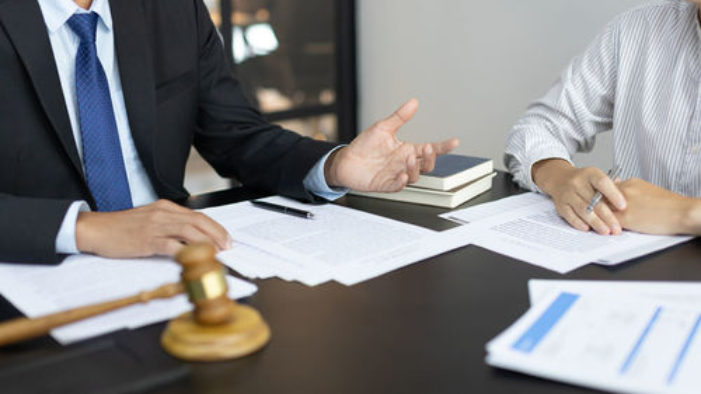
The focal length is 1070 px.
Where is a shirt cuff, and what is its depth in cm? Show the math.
Position in the image: (321, 181)
Edge pixels: (320, 159), (327, 199)
Size in the image = √((327 - 320)² + (199 - 159)²) = 41 px
Physical size ≈ 7.0 cm
Distance = focal length · physical size / size in the image = 1070 · 7.0 / 41 = 182.7 cm
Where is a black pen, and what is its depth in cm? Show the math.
Position in the image: (283, 209)
Edge pixels: (251, 201), (313, 216)
Size in the image = √((313 - 251)² + (216 - 201)²) = 64 px
Physical size ≈ 10.2 cm
Distance = focal length · physical size / size in the image = 1070 · 10.2 / 64 = 170.5 cm
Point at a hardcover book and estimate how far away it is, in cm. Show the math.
Position in the image: (438, 195)
Edge pixels: (352, 194), (491, 187)
Size in the image = √((491 - 352)² + (194 - 187)²) = 139 px
Physical size ≈ 23.3 cm
Distance = focal length · physical size / size in the image = 1070 · 23.3 / 139 = 179.4 cm
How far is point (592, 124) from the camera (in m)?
2.096
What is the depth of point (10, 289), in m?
1.405
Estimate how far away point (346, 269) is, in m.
1.462
